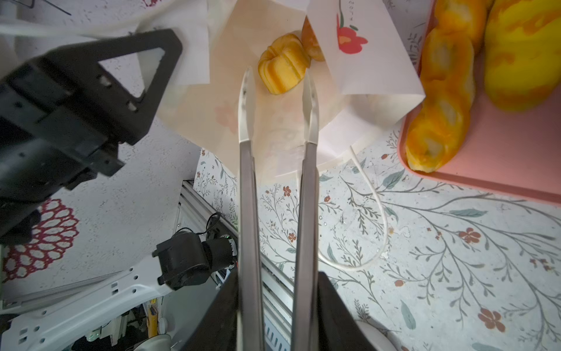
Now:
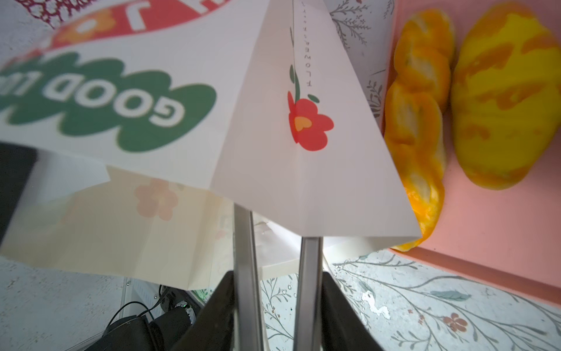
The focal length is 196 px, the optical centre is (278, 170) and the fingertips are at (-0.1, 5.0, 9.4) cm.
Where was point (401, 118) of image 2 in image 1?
[435, 58]
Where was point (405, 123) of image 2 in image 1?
[439, 61]
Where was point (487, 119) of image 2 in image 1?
[513, 46]
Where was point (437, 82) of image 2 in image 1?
[472, 22]
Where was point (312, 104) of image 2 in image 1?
[352, 30]
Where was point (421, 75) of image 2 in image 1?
[457, 16]
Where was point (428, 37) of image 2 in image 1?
out of view
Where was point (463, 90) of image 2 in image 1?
[495, 24]
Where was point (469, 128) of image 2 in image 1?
[497, 57]
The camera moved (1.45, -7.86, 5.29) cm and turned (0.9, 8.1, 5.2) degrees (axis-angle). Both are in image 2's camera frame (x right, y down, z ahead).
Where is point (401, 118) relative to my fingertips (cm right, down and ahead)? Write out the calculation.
Same point in image 1: (435, 58)
Lens distortion: small
With the camera's turn undone = (435, 58) rotated by (-0.9, -8.1, -5.2) degrees = (384, 61)
Disparity in y = 61 - 118 = -57 px
Pixels from centre = 61 - 170 = -109 px
Depth = (focal length * move down - pixels from centre * move ahead) / disparity = (196 * (-7.86) - (-109) * 5.29) / (-57) = (-1540.56 - (-576.61)) / (-57) = -963.95 / (-57) = 16.9 cm
Right of the camera: about 10.6 cm
Down from the camera: about -4.2 cm
Offset = (right, down, depth) - fingertips = (10.6, -4.2, 16.9) - (-0.1, 5.0, 9.4) = (10.7, -9.2, 7.5) cm
Between the fingers? no
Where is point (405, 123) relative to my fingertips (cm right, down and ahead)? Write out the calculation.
Same point in image 1: (439, 61)
Lens distortion: small, but non-square pixels can throw off triangulation
Estimated depth: about 17.4 cm
Right of the camera: about 11.3 cm
Down from the camera: about -4.0 cm
Offset = (right, down, depth) - fingertips = (11.3, -4.0, 17.4) - (-0.1, 5.0, 9.4) = (11.4, -9.0, 8.0) cm
Between the fingers? no
